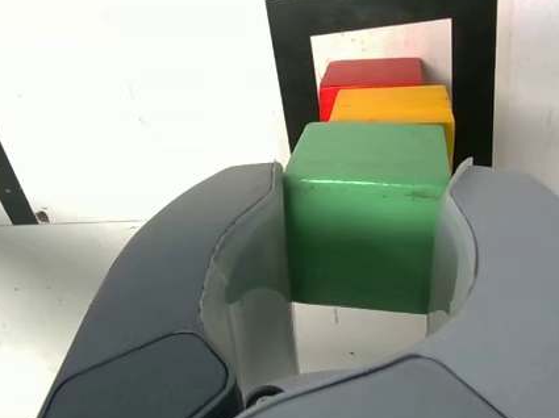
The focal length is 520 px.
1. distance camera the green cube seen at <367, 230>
0.117 m
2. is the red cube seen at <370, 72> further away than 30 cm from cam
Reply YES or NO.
NO
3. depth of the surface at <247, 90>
0.251 m
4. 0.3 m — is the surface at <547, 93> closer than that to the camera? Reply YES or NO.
YES
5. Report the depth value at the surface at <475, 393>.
0.058 m
